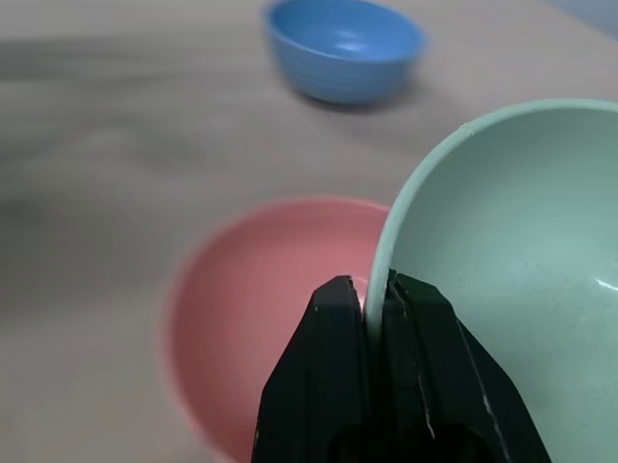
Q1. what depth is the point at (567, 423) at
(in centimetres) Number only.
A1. 12.2

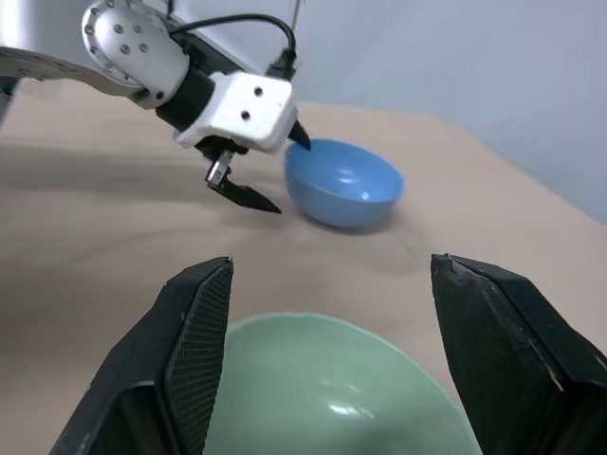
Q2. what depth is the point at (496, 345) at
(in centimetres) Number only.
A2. 6.8

